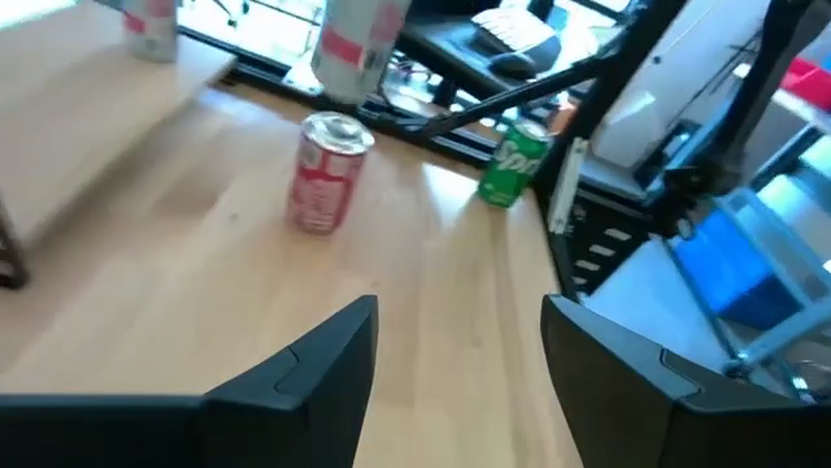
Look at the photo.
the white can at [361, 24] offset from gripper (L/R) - Left: 5.3 cm
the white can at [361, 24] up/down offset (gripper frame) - Up: 9.8 cm
